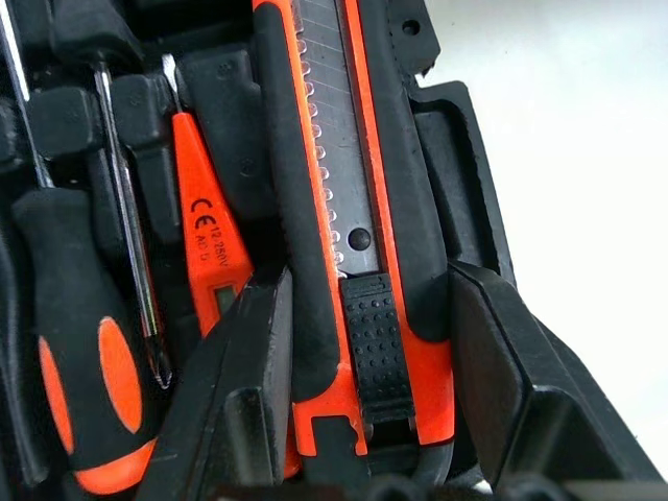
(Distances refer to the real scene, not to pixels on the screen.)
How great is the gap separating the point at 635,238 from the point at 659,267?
0.012 metres

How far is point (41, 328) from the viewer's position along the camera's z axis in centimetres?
9.9

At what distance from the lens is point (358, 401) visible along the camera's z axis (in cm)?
9.6

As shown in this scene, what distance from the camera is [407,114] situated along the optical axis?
0.334 ft

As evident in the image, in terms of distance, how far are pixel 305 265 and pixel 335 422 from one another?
3.8 centimetres

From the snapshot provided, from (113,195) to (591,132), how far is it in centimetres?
14.5

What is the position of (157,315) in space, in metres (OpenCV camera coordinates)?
(-0.046, 0.017, 0.109)

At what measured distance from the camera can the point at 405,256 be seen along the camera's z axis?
0.315 ft

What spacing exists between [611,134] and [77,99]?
0.158m

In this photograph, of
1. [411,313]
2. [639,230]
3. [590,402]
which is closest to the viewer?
[590,402]

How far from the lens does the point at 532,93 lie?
0.422 feet

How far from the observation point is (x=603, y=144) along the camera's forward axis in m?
0.128

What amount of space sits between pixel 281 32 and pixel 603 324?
0.124 m

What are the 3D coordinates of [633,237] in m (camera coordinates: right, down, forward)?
(0.094, -0.004, 0.125)

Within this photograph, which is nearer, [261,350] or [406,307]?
[261,350]

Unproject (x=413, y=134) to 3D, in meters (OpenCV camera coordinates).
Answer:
(0.020, -0.029, 0.102)

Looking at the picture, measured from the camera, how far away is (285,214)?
10.1 centimetres

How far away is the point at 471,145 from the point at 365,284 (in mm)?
48

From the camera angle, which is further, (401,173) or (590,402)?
(401,173)

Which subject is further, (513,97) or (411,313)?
(513,97)

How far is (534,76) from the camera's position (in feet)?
0.424

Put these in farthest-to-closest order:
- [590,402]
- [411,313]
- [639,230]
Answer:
[639,230], [411,313], [590,402]

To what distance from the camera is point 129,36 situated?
0.116m
